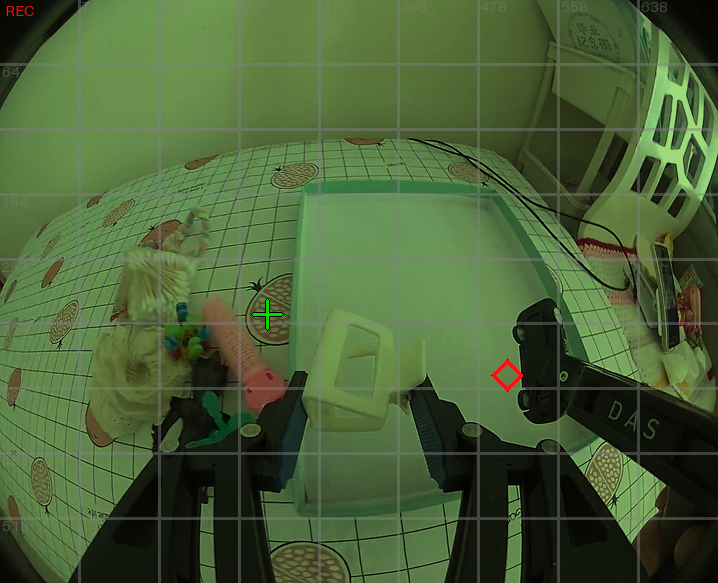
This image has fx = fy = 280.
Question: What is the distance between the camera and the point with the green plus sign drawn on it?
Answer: I'd estimate 22.1 cm.

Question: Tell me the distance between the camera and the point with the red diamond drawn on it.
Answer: Somewhere near 19.4 cm.

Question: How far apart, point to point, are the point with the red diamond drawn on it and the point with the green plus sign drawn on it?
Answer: About 20.4 cm apart.

